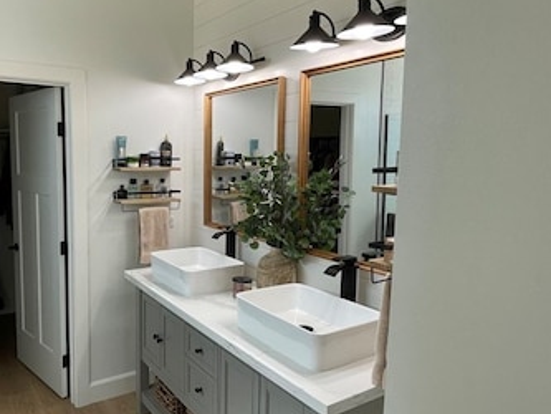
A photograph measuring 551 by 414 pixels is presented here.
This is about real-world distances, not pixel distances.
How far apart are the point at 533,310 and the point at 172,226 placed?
2.58 meters

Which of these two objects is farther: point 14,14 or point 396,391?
point 14,14

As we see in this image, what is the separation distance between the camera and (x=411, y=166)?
0.72 metres

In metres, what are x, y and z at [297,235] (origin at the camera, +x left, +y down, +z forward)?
(-0.08, 0.14, 2.22)

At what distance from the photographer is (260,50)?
245 cm

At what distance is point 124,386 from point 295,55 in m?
2.34

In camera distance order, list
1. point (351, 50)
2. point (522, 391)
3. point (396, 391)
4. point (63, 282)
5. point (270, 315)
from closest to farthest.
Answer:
point (522, 391) → point (396, 391) → point (270, 315) → point (351, 50) → point (63, 282)

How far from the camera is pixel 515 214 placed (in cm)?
60

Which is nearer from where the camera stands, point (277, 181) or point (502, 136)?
point (502, 136)

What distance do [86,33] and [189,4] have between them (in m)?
0.76

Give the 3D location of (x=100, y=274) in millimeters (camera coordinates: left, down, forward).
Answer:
(1134, 430, 2655)

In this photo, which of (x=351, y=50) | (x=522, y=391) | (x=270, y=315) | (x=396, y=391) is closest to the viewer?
(x=522, y=391)

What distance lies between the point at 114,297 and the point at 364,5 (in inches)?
85.3

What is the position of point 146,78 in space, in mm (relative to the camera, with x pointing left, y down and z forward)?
(846, -828, 2720)

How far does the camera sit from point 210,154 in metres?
2.83

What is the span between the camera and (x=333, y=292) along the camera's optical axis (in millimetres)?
2170

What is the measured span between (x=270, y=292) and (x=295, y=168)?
0.65 m

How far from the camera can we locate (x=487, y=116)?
2.04 ft

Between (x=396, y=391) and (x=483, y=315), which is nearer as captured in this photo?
(x=483, y=315)

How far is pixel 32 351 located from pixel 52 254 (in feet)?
2.80

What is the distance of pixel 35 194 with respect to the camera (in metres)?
2.76

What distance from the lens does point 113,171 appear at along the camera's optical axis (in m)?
2.64

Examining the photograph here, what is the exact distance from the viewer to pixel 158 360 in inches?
96.1
